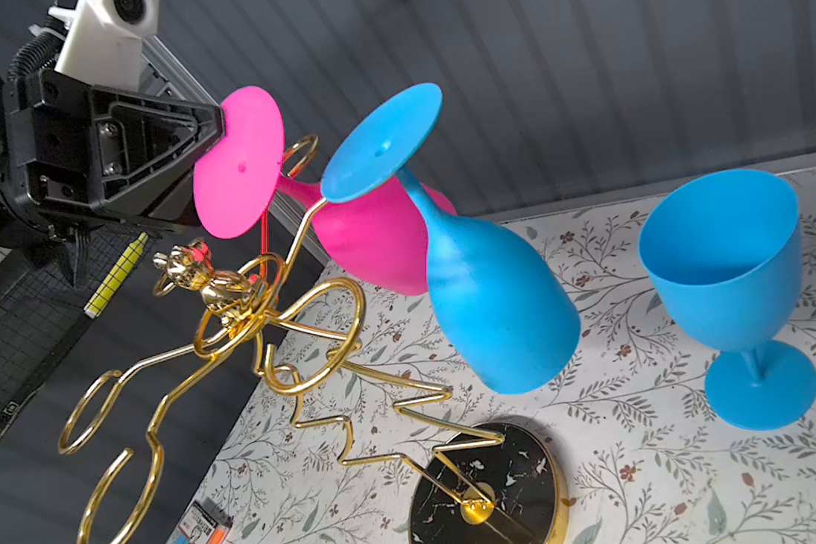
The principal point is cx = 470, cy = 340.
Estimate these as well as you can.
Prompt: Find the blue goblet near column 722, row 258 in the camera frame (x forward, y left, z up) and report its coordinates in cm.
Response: 33.7, -18.4, 5.0

